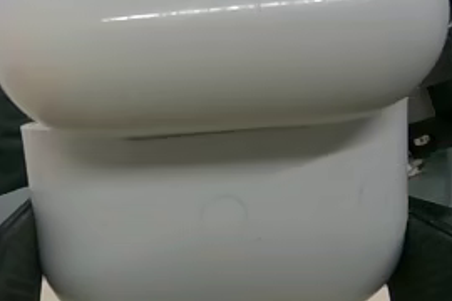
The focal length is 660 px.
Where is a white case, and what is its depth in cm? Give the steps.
Position in the image: (218, 142)
Edges: (37, 230), (403, 210)
Span in pixels = √((403 - 37)² + (230 - 210)²) = 367 px
Actual span ≈ 5.0 cm
Distance from the camera = focal length · actual span / span in pixels = 660 · 5.0 / 367 = 9.0 cm
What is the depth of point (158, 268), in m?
0.087
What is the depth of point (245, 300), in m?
0.086
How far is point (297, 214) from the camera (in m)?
0.085
